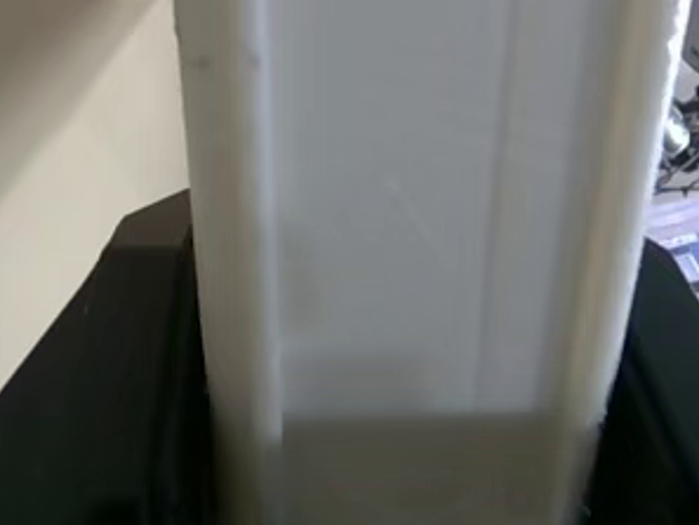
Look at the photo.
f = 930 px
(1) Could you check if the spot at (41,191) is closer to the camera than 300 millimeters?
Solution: yes
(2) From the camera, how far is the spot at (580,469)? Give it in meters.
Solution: 0.069 meters
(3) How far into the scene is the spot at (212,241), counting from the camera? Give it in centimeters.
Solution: 6.0 centimeters
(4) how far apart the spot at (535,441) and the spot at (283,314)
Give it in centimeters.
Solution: 2.0 centimeters
